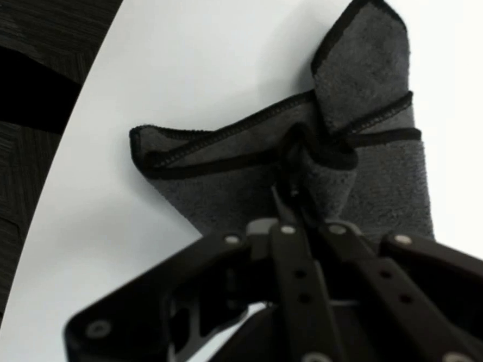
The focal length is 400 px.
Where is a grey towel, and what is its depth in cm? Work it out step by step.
Pixel: (209, 168)
Opposite edges: (131, 148), (411, 109)
Span in pixels = sqrt((411 - 131)^2 + (148 - 109)^2) = 283 px
Actual span: about 14.0 cm
Depth = focal length * actual span / span in pixels = 400 * 14.0 / 283 = 19.8 cm
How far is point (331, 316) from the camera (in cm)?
8.1
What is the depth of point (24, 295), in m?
0.259
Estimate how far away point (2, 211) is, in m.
1.128
